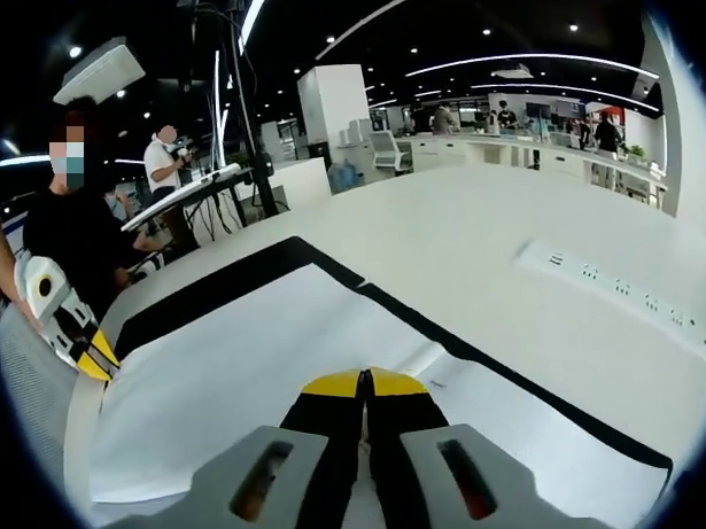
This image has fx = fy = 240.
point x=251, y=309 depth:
207 mm
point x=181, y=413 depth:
106 mm
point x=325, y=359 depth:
137 mm
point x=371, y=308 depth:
177 mm
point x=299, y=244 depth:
324 mm
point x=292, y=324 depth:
178 mm
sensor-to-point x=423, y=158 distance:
2511 mm
